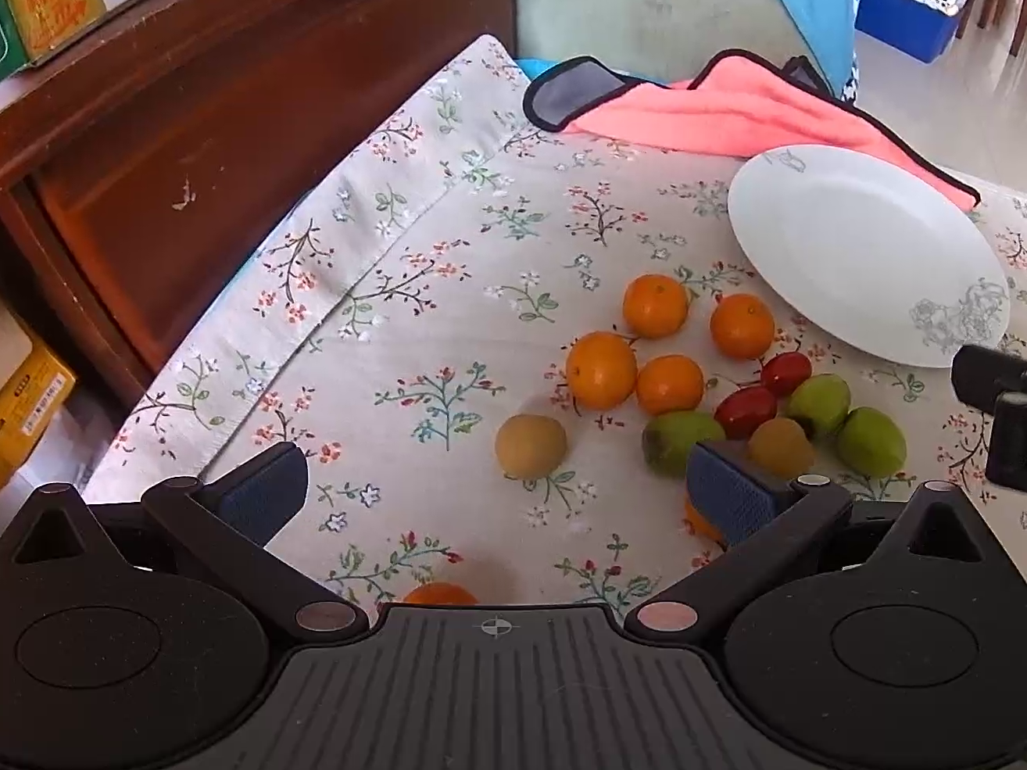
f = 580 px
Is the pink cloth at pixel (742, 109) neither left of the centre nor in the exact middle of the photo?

Yes

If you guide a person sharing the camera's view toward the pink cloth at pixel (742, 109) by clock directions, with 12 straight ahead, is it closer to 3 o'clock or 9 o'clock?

3 o'clock

